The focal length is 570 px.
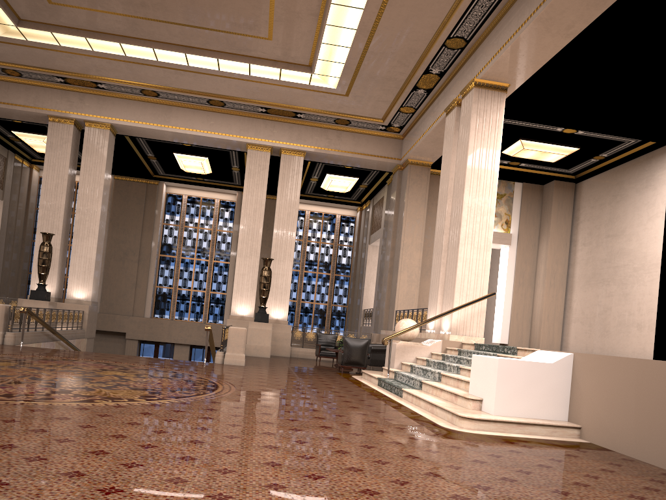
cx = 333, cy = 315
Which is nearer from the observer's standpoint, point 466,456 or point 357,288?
point 466,456

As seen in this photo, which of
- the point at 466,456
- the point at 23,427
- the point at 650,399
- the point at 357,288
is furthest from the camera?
the point at 357,288

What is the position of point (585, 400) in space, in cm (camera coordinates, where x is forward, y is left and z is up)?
(646, -285, -96)

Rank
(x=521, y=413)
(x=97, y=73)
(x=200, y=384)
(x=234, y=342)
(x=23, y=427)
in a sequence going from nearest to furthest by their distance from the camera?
(x=23, y=427), (x=521, y=413), (x=200, y=384), (x=234, y=342), (x=97, y=73)

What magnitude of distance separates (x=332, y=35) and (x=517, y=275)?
9.87 metres

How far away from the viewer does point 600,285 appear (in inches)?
647

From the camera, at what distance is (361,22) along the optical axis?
1182 centimetres

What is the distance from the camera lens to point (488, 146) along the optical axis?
1179 cm

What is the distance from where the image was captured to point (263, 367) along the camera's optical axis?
12.3 m

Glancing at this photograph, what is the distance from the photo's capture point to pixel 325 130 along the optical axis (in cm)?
1768

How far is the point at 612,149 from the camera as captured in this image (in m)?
15.4

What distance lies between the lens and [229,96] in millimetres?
16409

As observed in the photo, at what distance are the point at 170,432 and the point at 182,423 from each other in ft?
1.44

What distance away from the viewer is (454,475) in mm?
4100

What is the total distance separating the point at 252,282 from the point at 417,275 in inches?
199

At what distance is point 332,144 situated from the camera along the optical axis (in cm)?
1771

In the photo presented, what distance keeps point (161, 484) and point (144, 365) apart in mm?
7333

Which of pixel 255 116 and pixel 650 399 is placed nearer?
pixel 650 399

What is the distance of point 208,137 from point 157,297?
9104 mm

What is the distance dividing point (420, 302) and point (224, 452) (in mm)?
14594

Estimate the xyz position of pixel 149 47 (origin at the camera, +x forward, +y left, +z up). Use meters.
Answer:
(13.87, 4.45, 6.49)

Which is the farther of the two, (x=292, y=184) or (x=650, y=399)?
(x=292, y=184)

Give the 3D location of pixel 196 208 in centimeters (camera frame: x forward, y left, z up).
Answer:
(2450, 585, 461)
